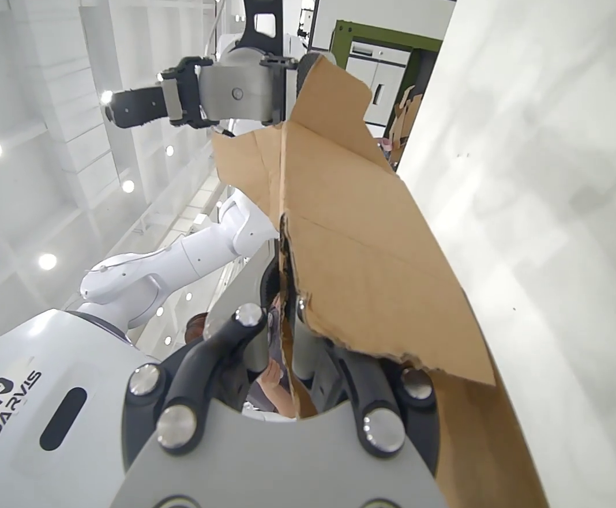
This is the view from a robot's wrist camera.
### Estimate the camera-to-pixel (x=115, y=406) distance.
1.1 ft or so.

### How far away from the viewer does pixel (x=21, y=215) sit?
Around 10.9 ft.

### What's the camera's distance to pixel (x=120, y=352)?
Roughly 1.3 ft from the viewpoint.

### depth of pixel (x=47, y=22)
The camera is 9.5 ft from pixel (x=47, y=22).

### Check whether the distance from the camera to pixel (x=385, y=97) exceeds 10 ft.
Nope

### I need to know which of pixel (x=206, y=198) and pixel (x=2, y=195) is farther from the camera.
Pixel (x=206, y=198), by depth.

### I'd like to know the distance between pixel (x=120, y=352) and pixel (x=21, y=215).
15.6 ft

